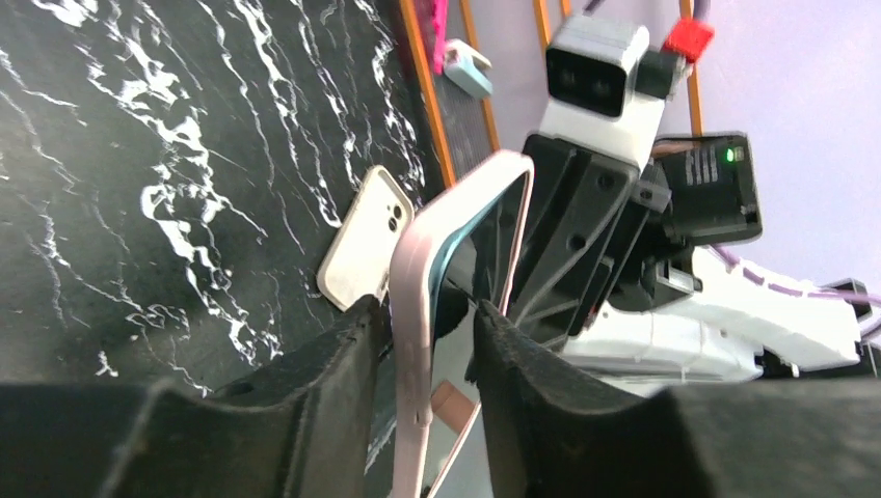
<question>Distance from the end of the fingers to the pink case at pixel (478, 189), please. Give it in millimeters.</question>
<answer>44 millimeters</answer>
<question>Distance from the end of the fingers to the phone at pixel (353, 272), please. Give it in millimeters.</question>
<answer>281 millimeters</answer>
